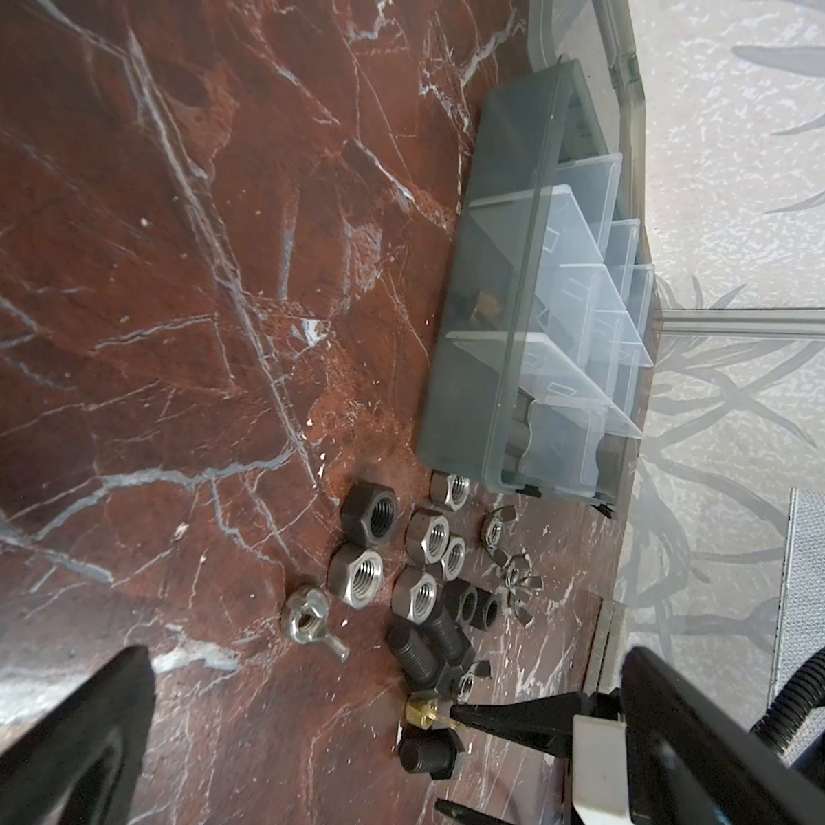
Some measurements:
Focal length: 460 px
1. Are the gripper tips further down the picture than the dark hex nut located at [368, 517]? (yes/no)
yes
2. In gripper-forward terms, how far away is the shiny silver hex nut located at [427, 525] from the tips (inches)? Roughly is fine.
5 in
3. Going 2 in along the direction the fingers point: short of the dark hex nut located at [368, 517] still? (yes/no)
yes
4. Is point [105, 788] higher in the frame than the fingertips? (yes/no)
no
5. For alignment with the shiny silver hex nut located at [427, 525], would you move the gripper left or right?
right
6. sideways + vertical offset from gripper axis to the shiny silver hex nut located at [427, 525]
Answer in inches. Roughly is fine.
right by 1 in, then down by 3 in
